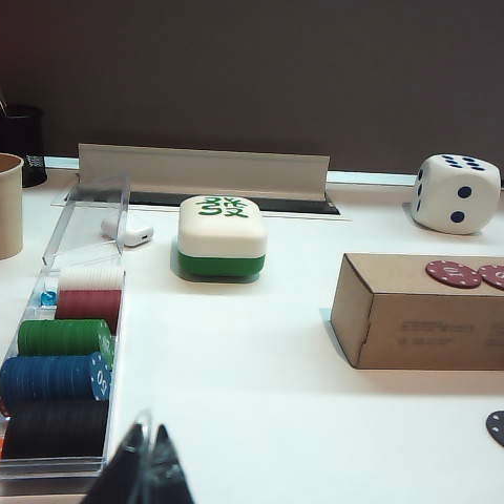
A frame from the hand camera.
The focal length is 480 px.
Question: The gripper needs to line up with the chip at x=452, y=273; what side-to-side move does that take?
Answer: 201 millimetres to the right

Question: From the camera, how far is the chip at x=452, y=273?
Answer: 360 millimetres

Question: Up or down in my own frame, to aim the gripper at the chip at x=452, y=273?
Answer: down

